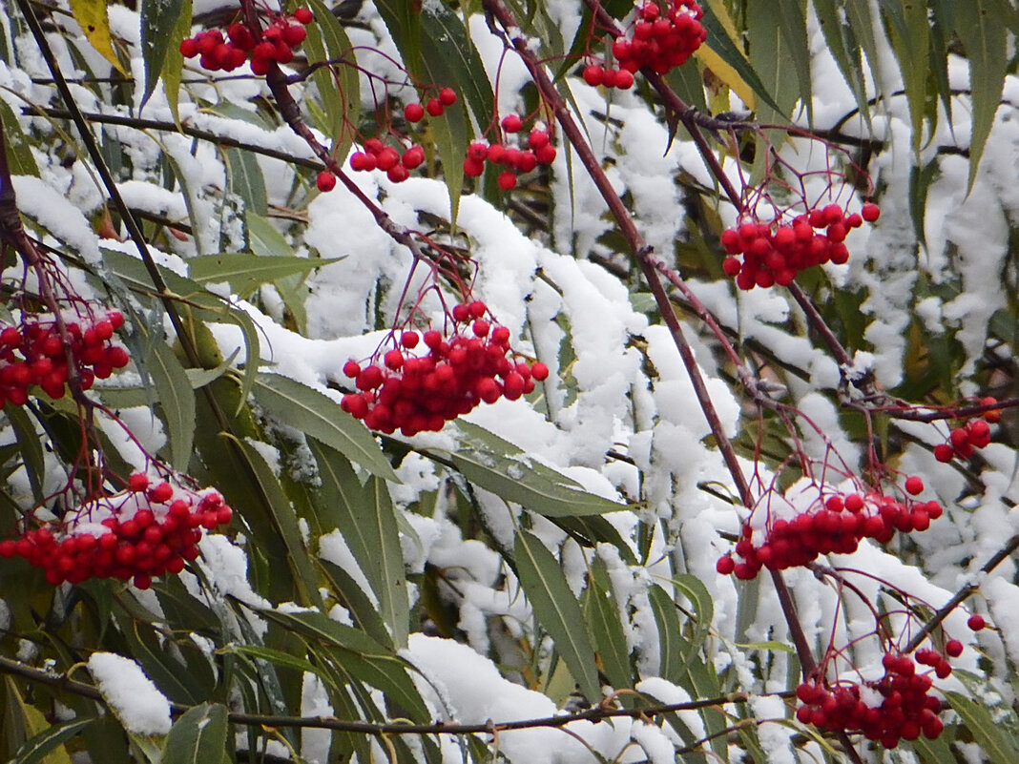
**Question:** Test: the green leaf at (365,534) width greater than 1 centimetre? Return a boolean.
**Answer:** True

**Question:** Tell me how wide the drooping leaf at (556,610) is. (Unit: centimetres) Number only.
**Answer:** 2.0

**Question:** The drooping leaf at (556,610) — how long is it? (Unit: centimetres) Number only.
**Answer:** 8.3

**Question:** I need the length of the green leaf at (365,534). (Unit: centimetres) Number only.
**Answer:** 9.2

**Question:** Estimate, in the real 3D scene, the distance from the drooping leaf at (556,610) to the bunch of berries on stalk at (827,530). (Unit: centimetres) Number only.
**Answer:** 12.9

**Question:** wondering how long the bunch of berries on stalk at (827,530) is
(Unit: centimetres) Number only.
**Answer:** 9.8

